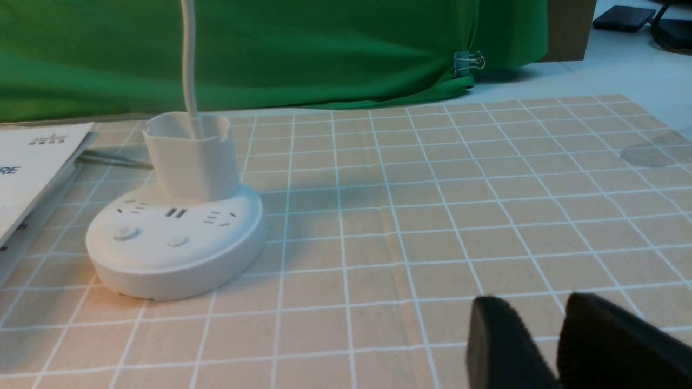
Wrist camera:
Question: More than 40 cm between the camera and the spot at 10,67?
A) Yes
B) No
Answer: A) Yes

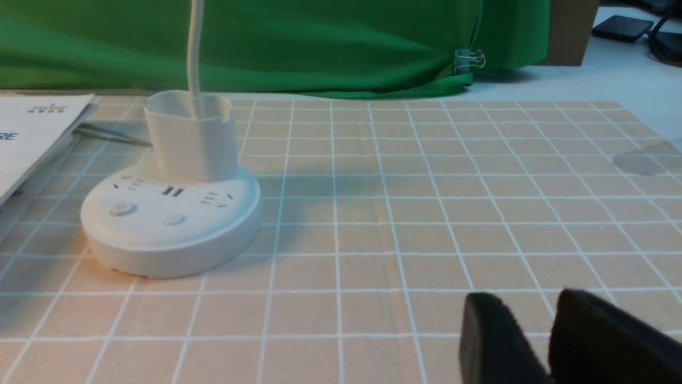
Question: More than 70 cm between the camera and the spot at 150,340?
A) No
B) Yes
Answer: A) No

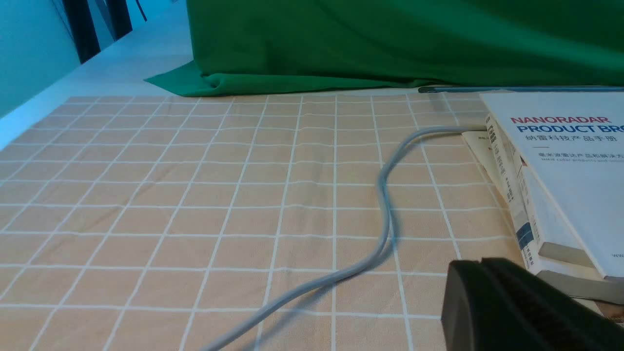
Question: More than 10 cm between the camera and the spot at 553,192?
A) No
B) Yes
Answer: B) Yes

